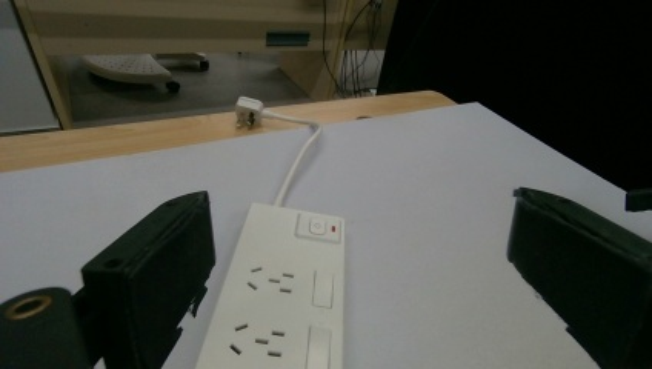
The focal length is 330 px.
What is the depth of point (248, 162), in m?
0.376
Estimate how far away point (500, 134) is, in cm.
56.0
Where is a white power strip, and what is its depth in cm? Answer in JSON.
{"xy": [277, 325], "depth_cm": 21.1}
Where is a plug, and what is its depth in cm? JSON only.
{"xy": [249, 106], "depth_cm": 45.1}
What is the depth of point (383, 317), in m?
0.255
